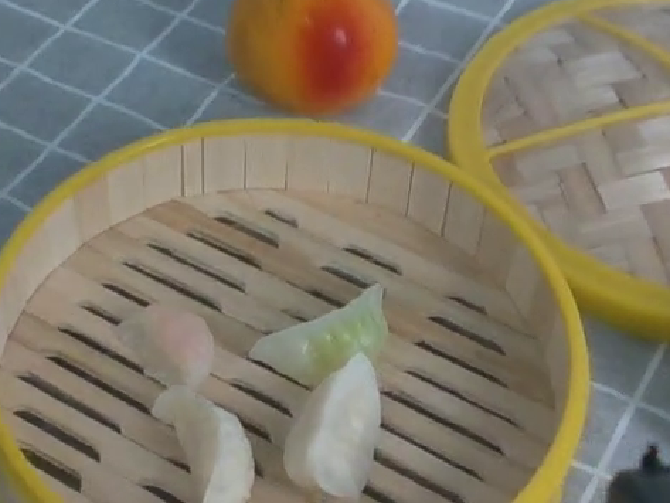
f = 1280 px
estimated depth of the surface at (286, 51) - 58.0cm.
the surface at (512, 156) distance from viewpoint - 59.3cm.
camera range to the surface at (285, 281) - 52.2cm.
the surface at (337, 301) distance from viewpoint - 52.0cm.
